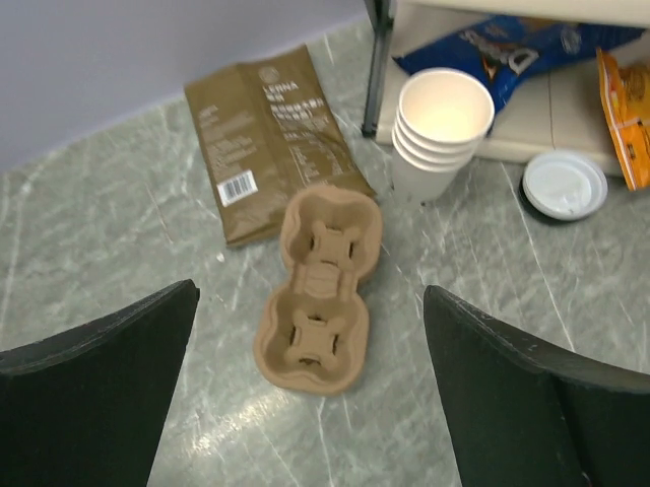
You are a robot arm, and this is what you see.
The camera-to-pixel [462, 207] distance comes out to 50.7 cm.
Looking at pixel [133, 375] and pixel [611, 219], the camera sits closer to pixel [133, 375].
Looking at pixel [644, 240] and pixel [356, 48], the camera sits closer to pixel [644, 240].
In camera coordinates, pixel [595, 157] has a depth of 50.2 cm.
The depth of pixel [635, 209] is 50.0 cm.
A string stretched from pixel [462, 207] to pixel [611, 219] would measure 18.7 cm.
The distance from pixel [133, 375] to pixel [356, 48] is 63.3 cm.
